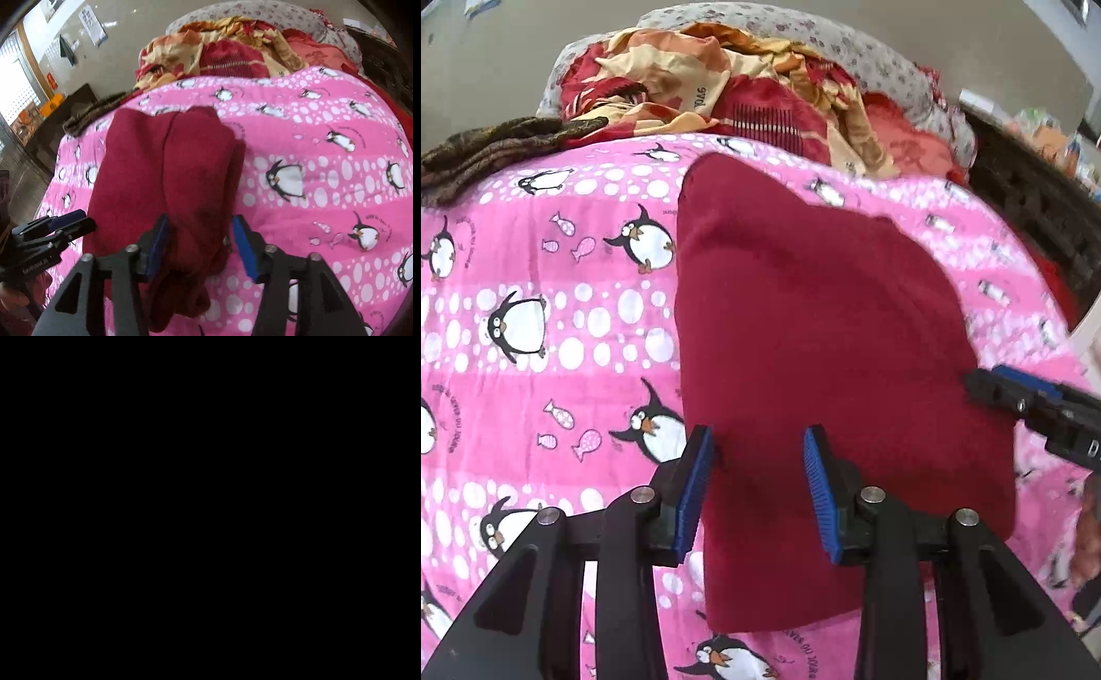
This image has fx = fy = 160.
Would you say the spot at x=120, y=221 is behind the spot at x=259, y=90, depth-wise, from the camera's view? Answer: no
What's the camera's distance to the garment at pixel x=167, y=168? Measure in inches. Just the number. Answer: 6.1
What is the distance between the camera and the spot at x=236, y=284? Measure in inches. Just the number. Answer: 5.1
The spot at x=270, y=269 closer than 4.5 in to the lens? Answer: yes
